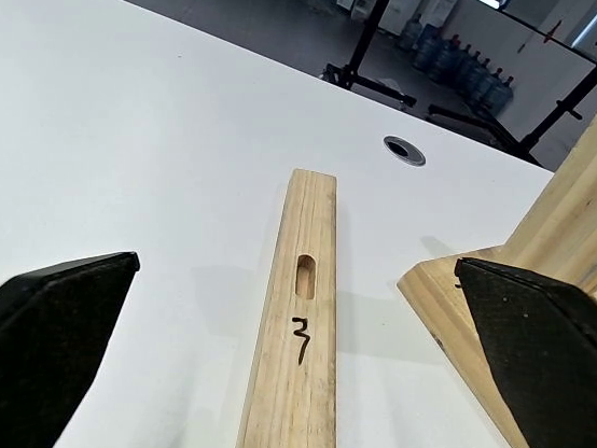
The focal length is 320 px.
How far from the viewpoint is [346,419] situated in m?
0.153

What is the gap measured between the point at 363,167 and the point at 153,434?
0.909 feet

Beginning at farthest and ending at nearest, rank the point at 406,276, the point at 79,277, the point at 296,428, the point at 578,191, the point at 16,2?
the point at 16,2 > the point at 406,276 > the point at 578,191 > the point at 296,428 > the point at 79,277

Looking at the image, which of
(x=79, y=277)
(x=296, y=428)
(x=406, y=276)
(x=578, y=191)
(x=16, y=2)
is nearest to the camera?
(x=79, y=277)

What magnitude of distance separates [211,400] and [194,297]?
0.051m

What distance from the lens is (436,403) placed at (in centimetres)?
17.6

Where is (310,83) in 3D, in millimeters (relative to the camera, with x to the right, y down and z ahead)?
(16, -182, 432)

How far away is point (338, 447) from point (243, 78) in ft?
1.171

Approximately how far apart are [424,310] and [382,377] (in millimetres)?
59

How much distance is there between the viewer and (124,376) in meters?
0.133

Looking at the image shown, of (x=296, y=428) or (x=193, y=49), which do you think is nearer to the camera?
(x=296, y=428)

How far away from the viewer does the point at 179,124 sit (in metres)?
0.268

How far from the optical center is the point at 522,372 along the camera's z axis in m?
0.069

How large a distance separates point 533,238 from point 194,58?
354mm

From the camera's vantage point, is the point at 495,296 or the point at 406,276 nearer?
the point at 495,296

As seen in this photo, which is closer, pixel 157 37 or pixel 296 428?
pixel 296 428

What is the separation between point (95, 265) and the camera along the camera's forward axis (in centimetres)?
8.0

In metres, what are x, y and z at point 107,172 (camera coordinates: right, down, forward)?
(-0.118, -0.031, 0.206)

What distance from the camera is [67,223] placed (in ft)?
0.566

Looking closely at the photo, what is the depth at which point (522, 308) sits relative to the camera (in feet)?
0.231

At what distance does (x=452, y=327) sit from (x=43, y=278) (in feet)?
0.658

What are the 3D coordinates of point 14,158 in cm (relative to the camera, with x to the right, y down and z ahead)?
(-16.0, -3.7, 18.9)

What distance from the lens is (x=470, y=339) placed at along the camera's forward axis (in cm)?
18.6
